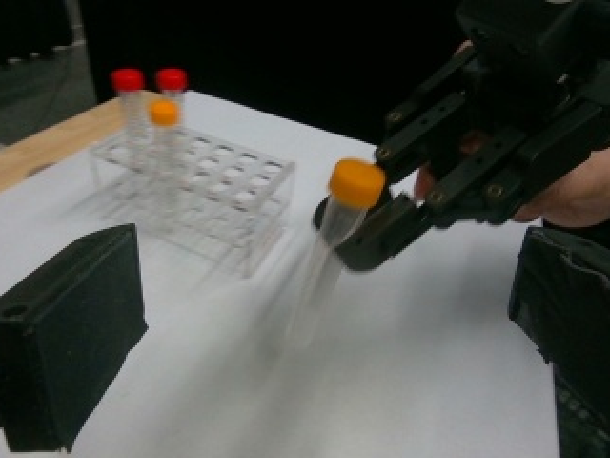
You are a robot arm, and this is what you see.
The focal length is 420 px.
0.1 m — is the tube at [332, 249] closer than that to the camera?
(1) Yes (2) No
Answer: (2)
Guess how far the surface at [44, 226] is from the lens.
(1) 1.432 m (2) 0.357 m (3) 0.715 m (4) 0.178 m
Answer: (2)
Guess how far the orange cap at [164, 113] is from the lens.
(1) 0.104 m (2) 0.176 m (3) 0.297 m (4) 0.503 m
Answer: (3)
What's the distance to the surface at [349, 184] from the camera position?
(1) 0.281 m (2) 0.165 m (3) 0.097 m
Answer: (2)
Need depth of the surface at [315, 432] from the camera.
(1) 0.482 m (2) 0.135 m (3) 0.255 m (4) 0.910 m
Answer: (3)
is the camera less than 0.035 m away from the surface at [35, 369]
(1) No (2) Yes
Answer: (1)
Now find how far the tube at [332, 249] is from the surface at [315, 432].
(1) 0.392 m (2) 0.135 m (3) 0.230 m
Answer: (2)
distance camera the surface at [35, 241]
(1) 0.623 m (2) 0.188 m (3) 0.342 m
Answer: (3)
